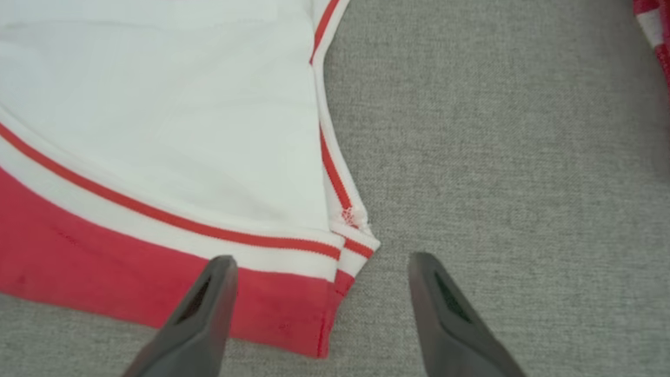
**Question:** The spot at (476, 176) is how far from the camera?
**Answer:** About 168 millimetres.

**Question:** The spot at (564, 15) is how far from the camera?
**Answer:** About 210 millimetres.

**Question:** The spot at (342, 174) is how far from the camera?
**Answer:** About 157 millimetres.

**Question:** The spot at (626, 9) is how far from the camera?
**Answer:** About 216 millimetres.

